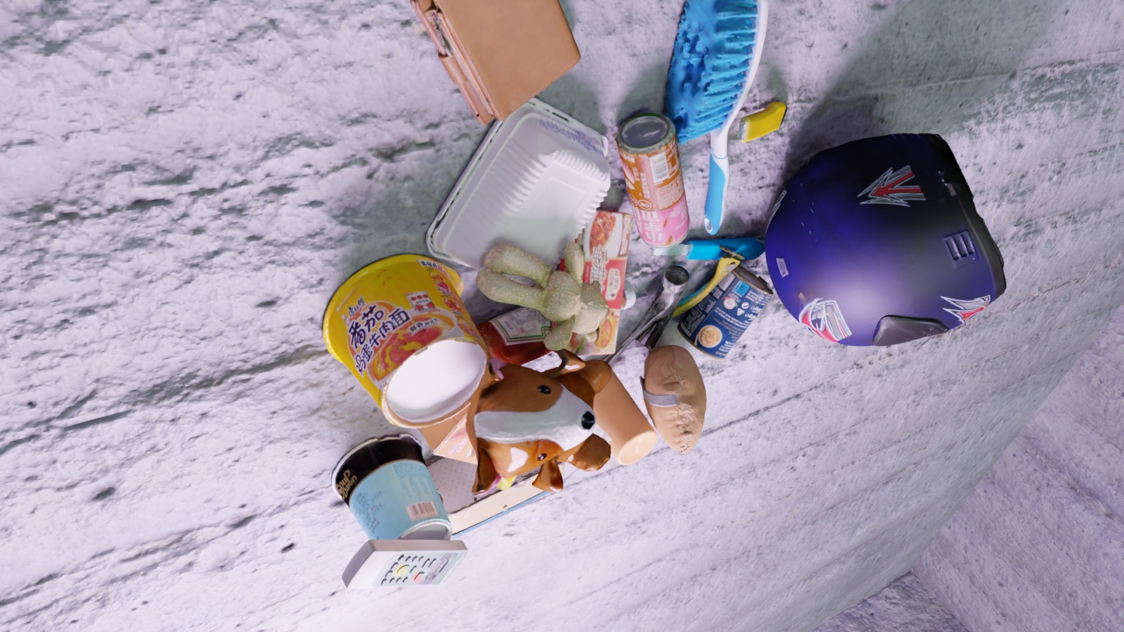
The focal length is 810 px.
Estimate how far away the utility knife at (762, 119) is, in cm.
83.4
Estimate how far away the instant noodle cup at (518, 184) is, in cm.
74.9
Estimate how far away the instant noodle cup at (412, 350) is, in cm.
74.7
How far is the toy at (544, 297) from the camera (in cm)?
75.3
